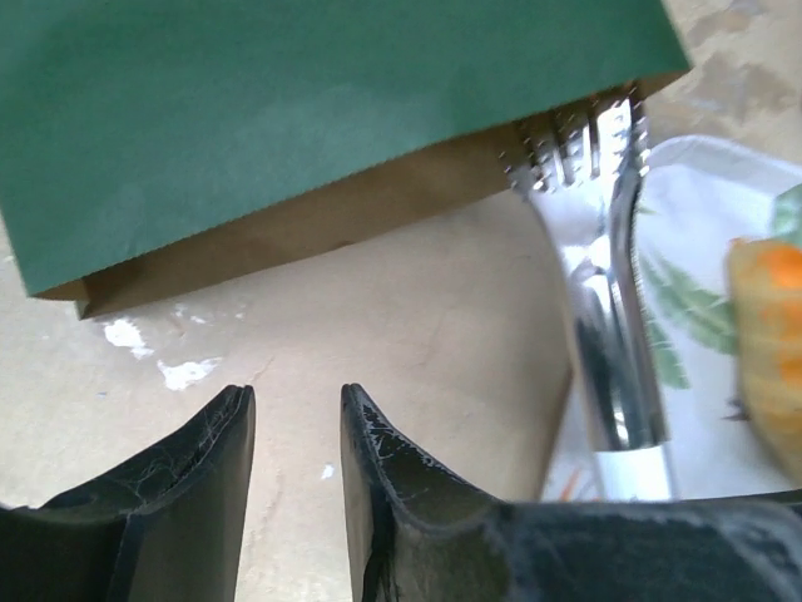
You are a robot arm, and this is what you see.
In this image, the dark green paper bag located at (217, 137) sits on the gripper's left.
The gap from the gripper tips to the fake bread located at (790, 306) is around 26.5 centimetres.
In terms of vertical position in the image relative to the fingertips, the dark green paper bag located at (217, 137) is further up.
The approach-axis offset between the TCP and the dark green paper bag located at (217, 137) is 7.4 centimetres.
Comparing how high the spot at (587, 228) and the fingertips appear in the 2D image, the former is higher.
